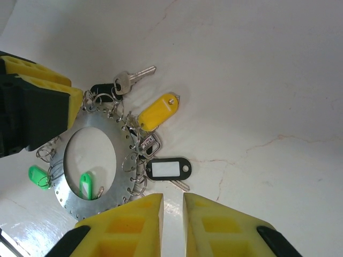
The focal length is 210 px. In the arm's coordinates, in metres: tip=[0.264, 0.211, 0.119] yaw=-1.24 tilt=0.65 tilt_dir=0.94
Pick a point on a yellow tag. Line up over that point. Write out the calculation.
Yellow tag: at (158, 111)
Where the gripper would land: (219, 172)
Gap right in the image ≈ -0.059 m
Gap up in the image ≈ 0.058 m
Image right, in the arm's axes = (cos(yaw), sin(yaw)) = (cos(-1.24), sin(-1.24)) = (0.325, -0.946)
Image up, in the arm's axes = (-sin(yaw), cos(yaw)) = (0.946, 0.325)
Move = gap right × image right + gap up × image up = -0.059 × (0.325, -0.946) + 0.058 × (0.946, 0.325) = (0.036, 0.075) m
New position = tip + move = (0.264, 0.211) + (0.036, 0.075) = (0.300, 0.286) m
Distance to move = √(0.036² + 0.075²) = 0.083 m
Already lined up (within 0.02 m)? 0.083 ≥ 0.02, so no
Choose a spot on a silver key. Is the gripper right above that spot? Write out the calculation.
Silver key: at (131, 76)
Where the gripper would land: (219, 172)
Gap right in the image ≈ -0.094 m
Gap up in the image ≈ 0.098 m
Image right, in the arm's axes = (cos(yaw), sin(yaw)) = (cos(-1.24), sin(-1.24)) = (0.325, -0.946)
Image up, in the arm's axes = (-sin(yaw), cos(yaw)) = (0.946, 0.325)
Move = gap right × image right + gap up × image up = -0.094 × (0.325, -0.946) + 0.098 × (0.946, 0.325) = (0.062, 0.121) m
New position = tip + move = (0.264, 0.211) + (0.062, 0.121) = (0.326, 0.332) m
Distance to move = √(0.062² + 0.121²) = 0.136 m
Lined up (within 0.02 m)? 0.136 ≥ 0.02, so no
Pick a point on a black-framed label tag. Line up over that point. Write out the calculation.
Black-framed label tag: at (169, 168)
Where the gripper would land: (219, 172)
Gap right in the image ≈ -0.050 m
Gap up in the image ≈ 0.000 m
Image right, in the arm's axes = (cos(yaw), sin(yaw)) = (cos(-1.24), sin(-1.24)) = (0.325, -0.946)
Image up, in the arm's axes = (-sin(yaw), cos(yaw)) = (0.946, 0.325)
Move = gap right × image right + gap up × image up = -0.050 × (0.325, -0.946) + 0.000 × (0.946, 0.325) = (-0.016, 0.047) m
New position = tip + move = (0.264, 0.211) + (-0.016, 0.047) = (0.248, 0.258) m
Distance to move = √((-0.016)² + 0.047²) = 0.050 m
Already lined up (within 0.02 m)? 0.050 ≥ 0.02, so no
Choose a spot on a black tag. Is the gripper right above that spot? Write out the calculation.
Black tag: at (100, 88)
Where the gripper would land: (219, 172)
Gap right in the image ≈ -0.136 m
Gap up in the image ≈ 0.089 m
Image right, in the arm's axes = (cos(yaw), sin(yaw)) = (cos(-1.24), sin(-1.24)) = (0.325, -0.946)
Image up, in the arm's axes = (-sin(yaw), cos(yaw)) = (0.946, 0.325)
Move = gap right × image right + gap up × image up = -0.136 × (0.325, -0.946) + 0.089 × (0.946, 0.325) = (0.040, 0.158) m
New position = tip + move = (0.264, 0.211) + (0.040, 0.158) = (0.304, 0.369) m
Distance to move = √(0.040² + 0.158²) = 0.163 m
Lined up (within 0.02 m)? 0.163 ≥ 0.02, so no
